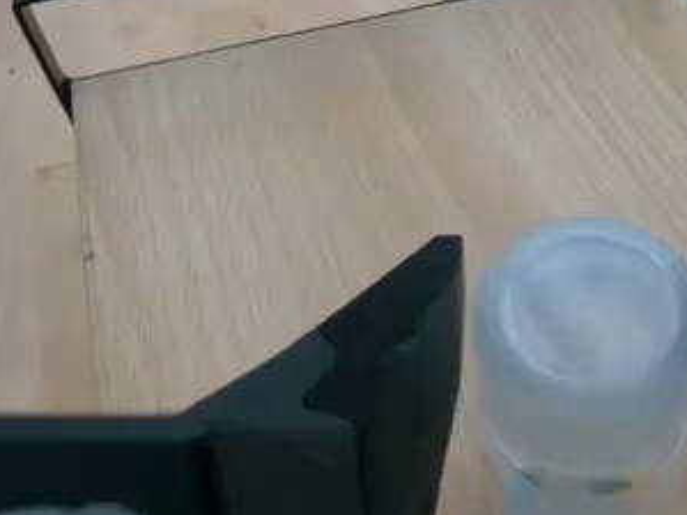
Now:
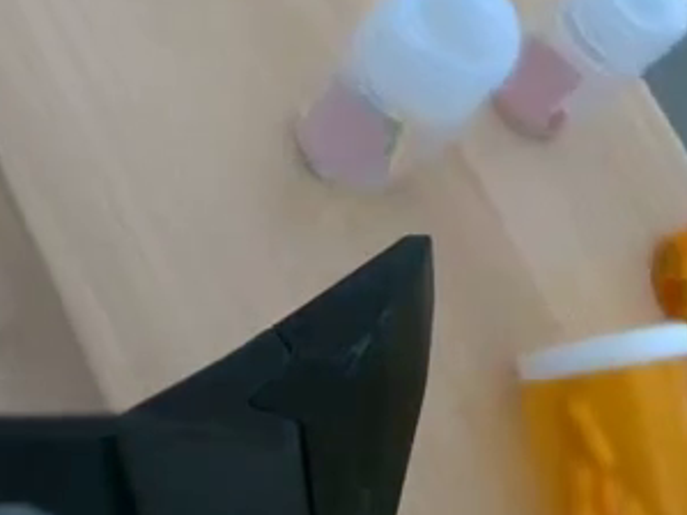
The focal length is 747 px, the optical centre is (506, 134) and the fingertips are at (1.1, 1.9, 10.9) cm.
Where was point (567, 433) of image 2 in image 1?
out of view
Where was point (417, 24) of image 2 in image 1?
[525, 331]
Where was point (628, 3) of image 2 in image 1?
out of view
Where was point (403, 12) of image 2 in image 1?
[506, 315]
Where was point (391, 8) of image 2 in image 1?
[490, 316]
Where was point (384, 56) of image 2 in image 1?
[502, 405]
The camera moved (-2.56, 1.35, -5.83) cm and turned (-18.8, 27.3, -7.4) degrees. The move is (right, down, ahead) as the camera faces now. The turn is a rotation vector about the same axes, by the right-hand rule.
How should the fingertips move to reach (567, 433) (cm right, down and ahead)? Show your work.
In image 1: out of view, so can't triangulate
Estimated depth ≈ 16.4 cm
Right of the camera = (x − centre x) × depth / focal length = (567 − 506) × 16.4 / 747 = 1.3 cm
Down from the camera = (y − centre y) × depth / focal length = (433 − 134) × 16.4 / 747 = 6.6 cm
From the fingertips = (right, down, depth) − fingertips = (1.3, 6.6, 16.4) − (1.1, 1.9, 10.9) = (0.2, 4.7, 5.5) cm
If I closed now, would that point be between the fingertips? no
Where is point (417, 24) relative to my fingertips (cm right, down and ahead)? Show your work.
In image 1: (525, 331)
Lens distortion: small
With the camera's turn undone = (525, 331) rotated by (18.8, -27.3, 7.4) degrees = (135, 61)
Shift in x = 135 − 417 = -282 px
Pixels from centre = 135 − 506 = -371 px
Depth = (focal length × move right − pixels from centre × move ahead) / shift = (747 × (-2.56) − (-371) × (-5.83)) / (-282) = (-1912.32 − 2162.93) / (-282) = -4075.25 / (-282) = 14.5 cm
Right of the camera = (x − centre x) × depth / focal length = (417 − 506) × 14.5 / 747 = -1.7 cm
Down from the camera = (y − centre y) × depth / focal length = (24 − 134) × 14.5 / 747 = -2.1 cm
From the fingertips = (right, down, depth) − fingertips = (-1.7, -2.1, 14.5) − (1.1, 1.9, 10.9) = (-2.8, -4.0, 3.6) cm
If I closed now, would that point be between the fingertips? no
